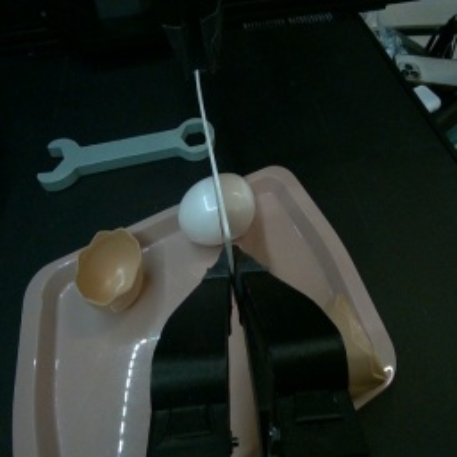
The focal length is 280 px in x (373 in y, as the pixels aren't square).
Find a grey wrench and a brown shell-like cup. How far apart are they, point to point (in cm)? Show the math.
Grey wrench: at (125, 152), depth ≈ 24.1 cm
Brown shell-like cup: at (111, 268), depth ≈ 19.5 cm
Difference in the image plane ≈ 7.1 cm
Depth difference = 24.1 - 19.5 = 4.6 cm
Distance = √(difference in the image plane² + depth difference²) = √(7.1² + 4.6²) = 8.5 cm
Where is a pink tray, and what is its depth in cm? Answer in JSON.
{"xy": [313, 250], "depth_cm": 20.8}
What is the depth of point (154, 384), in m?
0.070
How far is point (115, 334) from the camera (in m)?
0.184
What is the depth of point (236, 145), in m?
0.261
